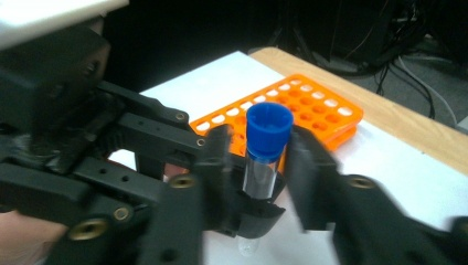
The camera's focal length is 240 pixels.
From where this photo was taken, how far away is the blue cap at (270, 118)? around 4 in
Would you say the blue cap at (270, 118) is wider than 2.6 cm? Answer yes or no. no
